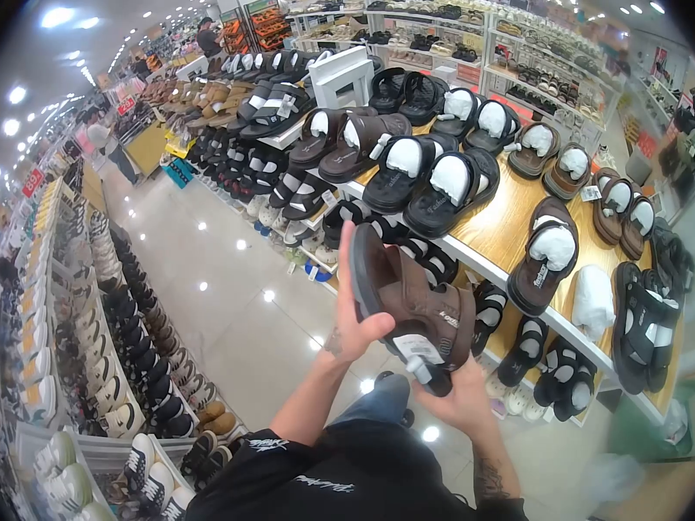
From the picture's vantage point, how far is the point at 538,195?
0.472 m

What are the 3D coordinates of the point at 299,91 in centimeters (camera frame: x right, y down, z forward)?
(-12.5, -44.8, 60.1)

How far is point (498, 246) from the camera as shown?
430mm

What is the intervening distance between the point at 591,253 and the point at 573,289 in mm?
115

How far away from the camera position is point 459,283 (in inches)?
30.47

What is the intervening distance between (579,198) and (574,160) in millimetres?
94

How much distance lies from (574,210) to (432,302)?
18.88 inches

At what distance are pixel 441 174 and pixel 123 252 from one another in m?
2.716

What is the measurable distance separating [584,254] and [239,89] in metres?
1.036

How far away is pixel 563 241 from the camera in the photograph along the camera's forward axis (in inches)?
12.24

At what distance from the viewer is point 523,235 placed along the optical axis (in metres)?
0.433

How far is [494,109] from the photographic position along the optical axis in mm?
482

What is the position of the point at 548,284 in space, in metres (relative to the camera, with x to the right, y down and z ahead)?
(0.331, 0.034, 0.350)

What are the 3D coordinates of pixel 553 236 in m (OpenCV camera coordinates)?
(0.317, -0.042, 0.322)

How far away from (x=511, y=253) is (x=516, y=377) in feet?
1.420

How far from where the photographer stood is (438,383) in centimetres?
30.0

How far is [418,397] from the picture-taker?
0.304 metres

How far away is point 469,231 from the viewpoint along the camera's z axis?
0.461 meters
